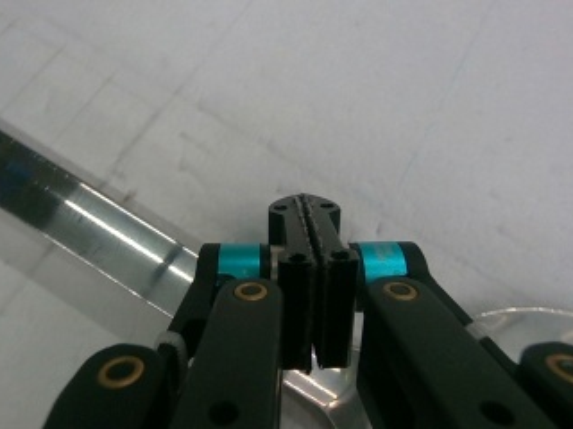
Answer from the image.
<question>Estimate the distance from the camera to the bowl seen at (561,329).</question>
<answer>0.104 metres.</answer>
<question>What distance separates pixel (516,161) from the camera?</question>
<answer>0.130 metres.</answer>
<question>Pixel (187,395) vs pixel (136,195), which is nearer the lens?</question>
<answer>Pixel (187,395).</answer>
